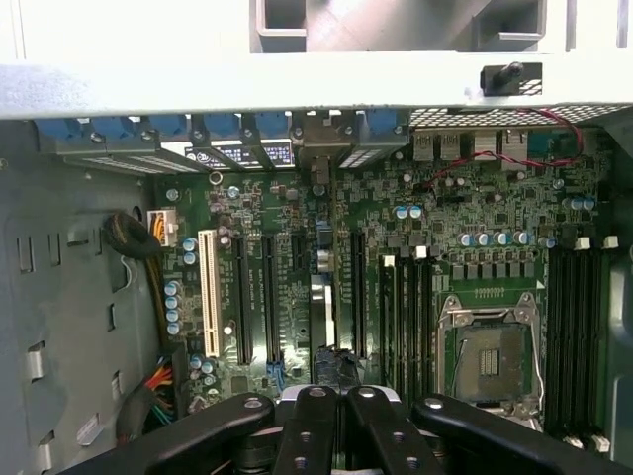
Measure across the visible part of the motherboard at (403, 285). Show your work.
Physical size ≈ 31.7 cm
Opposite edges: (165, 285), (604, 285)
Size in the image = 604 − 165 = 439 px
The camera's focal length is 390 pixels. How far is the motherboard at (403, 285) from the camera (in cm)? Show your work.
Distance from the camera = focal length × physical size ÷ size in the image = 390 × 31.7 ÷ 439 = 28.2 cm
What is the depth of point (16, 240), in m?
0.145
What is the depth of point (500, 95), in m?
0.122
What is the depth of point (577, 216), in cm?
28.1
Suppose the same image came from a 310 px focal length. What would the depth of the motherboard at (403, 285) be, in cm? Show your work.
Distance from the camera = focal length × physical size ÷ size in the image = 310 × 31.7 ÷ 439 = 22.4 cm
